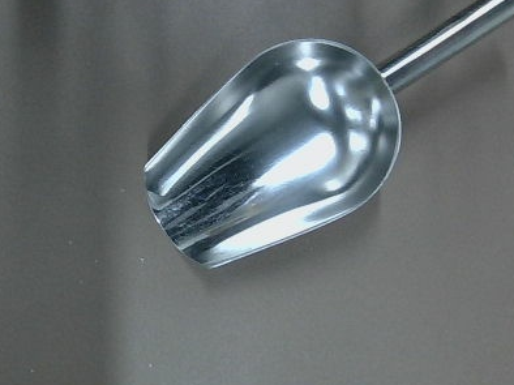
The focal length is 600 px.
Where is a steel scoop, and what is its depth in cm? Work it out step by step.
Position in the image: (279, 150)
Edge pixels: (298, 41), (397, 153)
Apparent size = sqrt((397 - 298)^2 + (153 - 41)^2) = 149 px
True size: about 8.0 cm
Depth = focal length * true size / apparent size = 600 * 8.0 / 149 = 32.2 cm
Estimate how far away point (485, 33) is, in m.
0.32
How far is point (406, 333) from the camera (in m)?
0.36
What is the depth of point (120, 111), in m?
0.36
